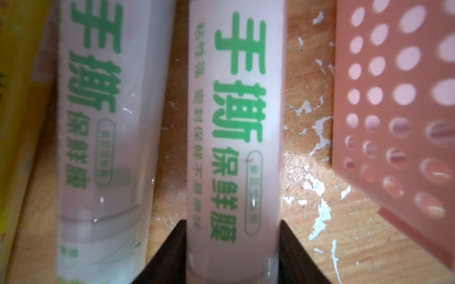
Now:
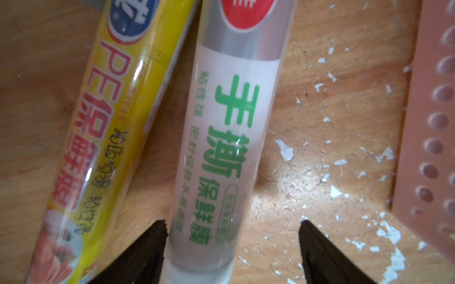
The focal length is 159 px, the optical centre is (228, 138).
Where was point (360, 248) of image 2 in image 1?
[289, 202]
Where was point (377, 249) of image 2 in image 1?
[305, 202]
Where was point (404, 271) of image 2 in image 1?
[331, 220]
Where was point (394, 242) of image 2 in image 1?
[319, 194]
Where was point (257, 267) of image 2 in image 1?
hidden
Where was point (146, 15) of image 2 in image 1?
out of view
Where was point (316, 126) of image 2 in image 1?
hidden
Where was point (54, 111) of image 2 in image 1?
out of view
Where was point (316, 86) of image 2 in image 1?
hidden
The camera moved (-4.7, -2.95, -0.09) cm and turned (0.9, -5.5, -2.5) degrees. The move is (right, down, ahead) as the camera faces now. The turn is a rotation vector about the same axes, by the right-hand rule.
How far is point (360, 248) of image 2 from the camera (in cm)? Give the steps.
Match in image 1: (289, 202)
Lens distortion: small, but non-square pixels can throw off triangulation
Depth ≈ 13.4 cm
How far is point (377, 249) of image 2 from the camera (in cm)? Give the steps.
Match in image 1: (305, 202)
Lens distortion: small, but non-square pixels can throw off triangulation
Depth ≈ 13.4 cm
